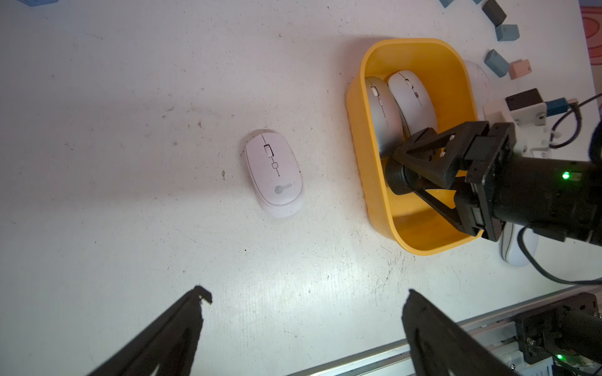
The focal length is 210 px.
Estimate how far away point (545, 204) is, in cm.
16.3
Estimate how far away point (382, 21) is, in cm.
33.0
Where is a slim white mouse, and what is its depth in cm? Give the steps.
Position in the image: (272, 163)
Edges: (253, 181), (298, 167)
Span in pixels = √((298 - 253)² + (181 - 167)²) = 47 px
Actual span ≈ 5.6 cm
Distance = focal length × actual span / span in pixels = 210 × 5.6 / 47 = 25.0 cm
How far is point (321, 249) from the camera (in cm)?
27.9
